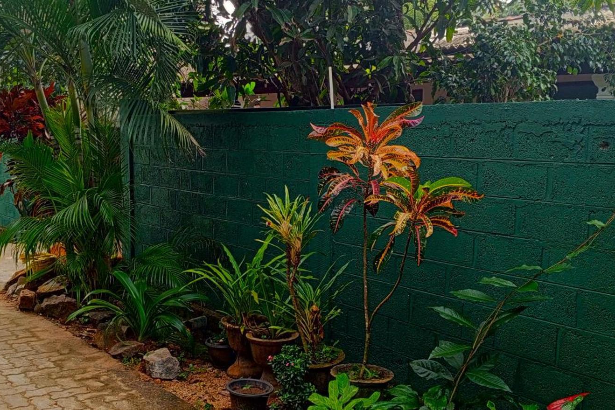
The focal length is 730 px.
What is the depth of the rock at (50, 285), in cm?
641.8
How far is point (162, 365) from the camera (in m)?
4.75
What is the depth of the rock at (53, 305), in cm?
614.1
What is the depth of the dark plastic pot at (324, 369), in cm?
394.1
